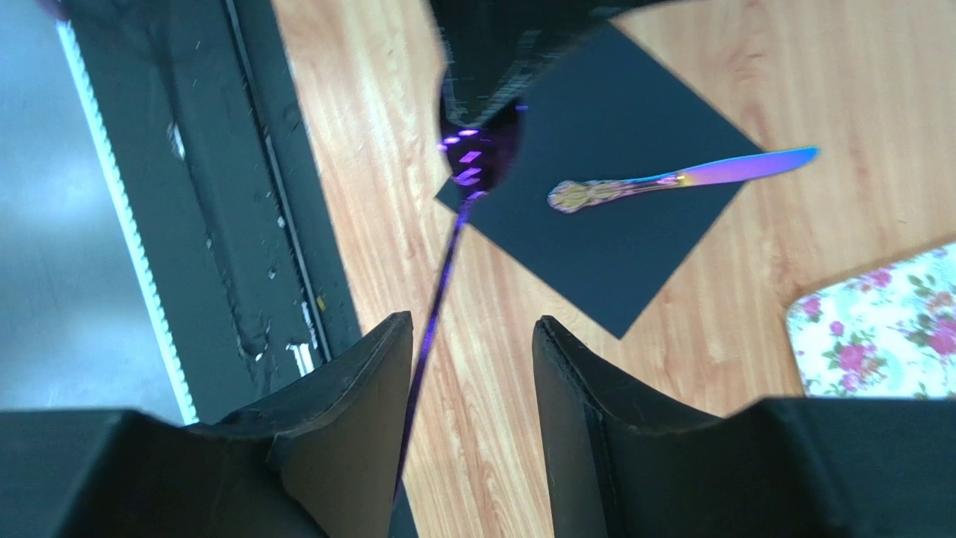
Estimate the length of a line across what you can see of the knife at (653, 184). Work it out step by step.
Physical size ≈ 22.0 cm
Endpoints: (547, 200), (806, 163)
Apparent size = √((806 − 547)² + (200 − 163)²) = 262 px
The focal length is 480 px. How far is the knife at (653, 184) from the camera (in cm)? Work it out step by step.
Distance from the camera = focal length × physical size / apparent size = 480 × 22.0 / 262 = 40.3 cm
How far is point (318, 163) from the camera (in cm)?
39.5
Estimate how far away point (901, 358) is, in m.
0.420
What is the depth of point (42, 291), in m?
0.398
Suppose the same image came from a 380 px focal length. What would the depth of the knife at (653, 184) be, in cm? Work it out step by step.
Distance from the camera = focal length × physical size / apparent size = 380 × 22.0 / 262 = 31.9 cm
